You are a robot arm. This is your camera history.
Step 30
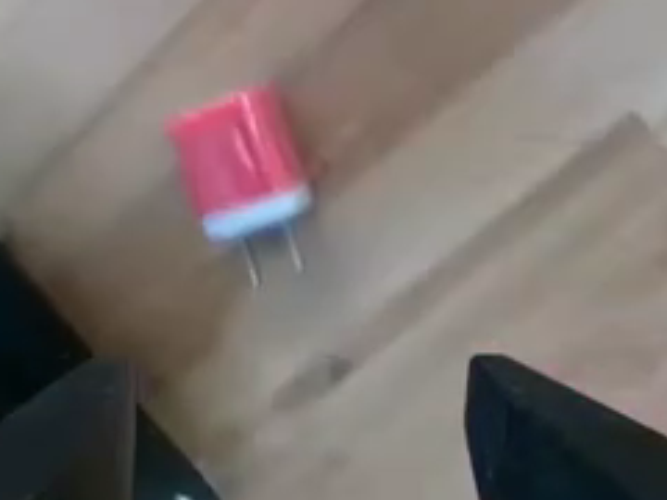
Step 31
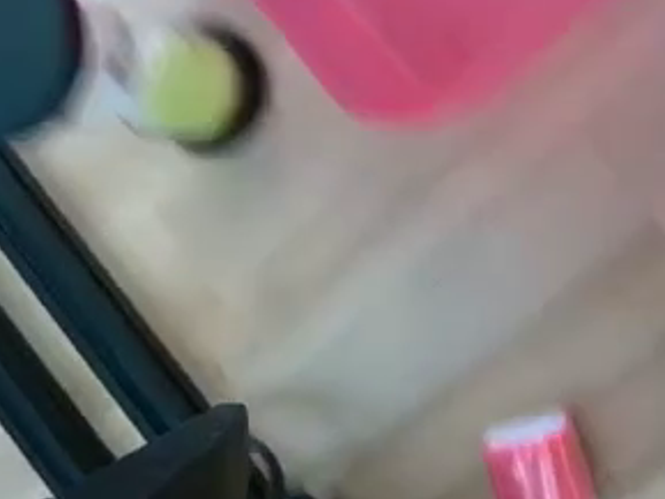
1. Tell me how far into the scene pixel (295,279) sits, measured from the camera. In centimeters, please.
27.9
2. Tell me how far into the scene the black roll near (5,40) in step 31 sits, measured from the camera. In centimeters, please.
19.3
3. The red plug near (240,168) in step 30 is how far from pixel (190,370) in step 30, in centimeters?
7.7
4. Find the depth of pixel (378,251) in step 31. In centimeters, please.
26.5
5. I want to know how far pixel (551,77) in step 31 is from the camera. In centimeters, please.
23.6
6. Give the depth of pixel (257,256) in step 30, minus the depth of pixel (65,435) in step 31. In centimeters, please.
-4.6
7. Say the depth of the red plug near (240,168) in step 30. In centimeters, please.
23.4
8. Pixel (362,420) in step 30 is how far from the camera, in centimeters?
27.5
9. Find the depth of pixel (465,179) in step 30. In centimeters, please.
25.7
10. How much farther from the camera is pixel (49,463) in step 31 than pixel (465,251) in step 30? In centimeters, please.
5.1
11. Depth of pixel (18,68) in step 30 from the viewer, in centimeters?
26.4
